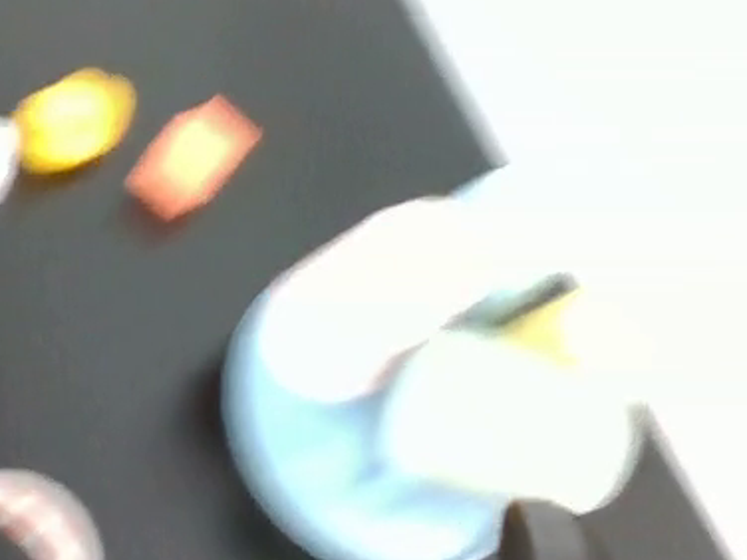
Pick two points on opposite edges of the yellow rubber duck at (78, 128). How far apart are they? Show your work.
Actual size ≈ 4.8 cm
Edges: (56, 83), (94, 160)
Size in the image = √((94 - 56)² + (160 - 83)²) = 86 px
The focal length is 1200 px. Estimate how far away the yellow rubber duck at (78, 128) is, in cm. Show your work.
Distance = focal length · actual size / size in the image = 1200 · 4.8 / 86 = 67.0 cm
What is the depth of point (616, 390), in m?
0.564
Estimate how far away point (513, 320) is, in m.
0.609
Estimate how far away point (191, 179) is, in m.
0.676
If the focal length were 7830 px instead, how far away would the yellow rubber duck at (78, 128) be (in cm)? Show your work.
Distance = focal length · actual size / size in the image = 7830 · 4.8 / 86 = 437.0 cm
